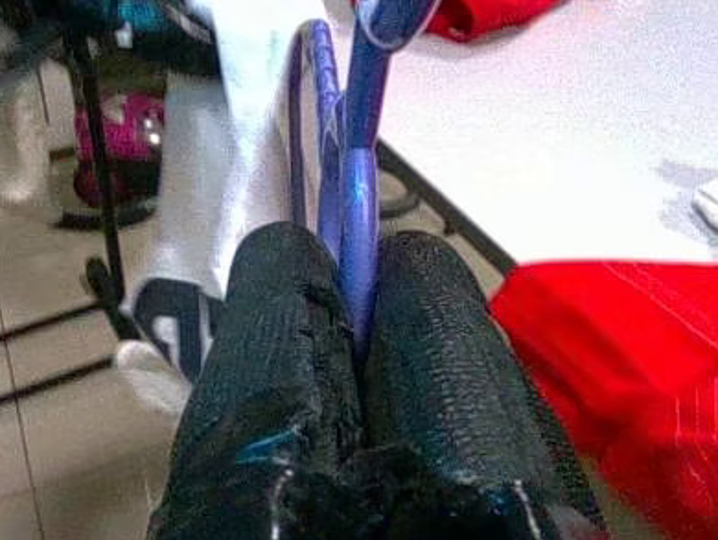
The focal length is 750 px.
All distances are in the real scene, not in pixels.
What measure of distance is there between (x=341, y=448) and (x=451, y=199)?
1.368 ft

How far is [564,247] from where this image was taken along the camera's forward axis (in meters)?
0.446

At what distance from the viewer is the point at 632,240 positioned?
0.458 meters

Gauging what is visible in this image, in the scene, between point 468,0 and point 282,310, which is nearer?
point 282,310

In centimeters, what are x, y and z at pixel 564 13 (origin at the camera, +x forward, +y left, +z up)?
(77.4, -21.0, 26.4)

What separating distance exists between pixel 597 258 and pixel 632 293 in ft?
0.108

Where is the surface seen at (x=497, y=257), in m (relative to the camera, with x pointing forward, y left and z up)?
(0.445, -0.080, 0.008)

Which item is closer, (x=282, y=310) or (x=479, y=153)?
(x=282, y=310)

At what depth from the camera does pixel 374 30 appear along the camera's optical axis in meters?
0.071

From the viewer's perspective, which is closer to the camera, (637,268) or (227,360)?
(227,360)

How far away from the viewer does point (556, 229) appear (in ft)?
1.506

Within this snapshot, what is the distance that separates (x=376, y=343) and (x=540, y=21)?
2.434 feet

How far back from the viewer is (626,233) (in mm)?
465

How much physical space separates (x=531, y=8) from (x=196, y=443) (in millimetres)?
730

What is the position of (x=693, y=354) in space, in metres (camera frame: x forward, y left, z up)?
(0.366, -0.154, -0.039)

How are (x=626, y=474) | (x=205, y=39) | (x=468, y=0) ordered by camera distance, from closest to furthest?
(x=205, y=39), (x=626, y=474), (x=468, y=0)

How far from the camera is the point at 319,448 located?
0.061 meters

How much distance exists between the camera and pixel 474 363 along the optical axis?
68 millimetres

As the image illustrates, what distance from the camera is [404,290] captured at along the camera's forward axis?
0.079m

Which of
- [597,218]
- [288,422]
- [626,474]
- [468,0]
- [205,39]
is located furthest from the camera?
[468,0]

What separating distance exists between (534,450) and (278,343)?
0.023 meters

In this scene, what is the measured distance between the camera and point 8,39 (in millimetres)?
293

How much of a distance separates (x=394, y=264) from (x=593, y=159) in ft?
1.583
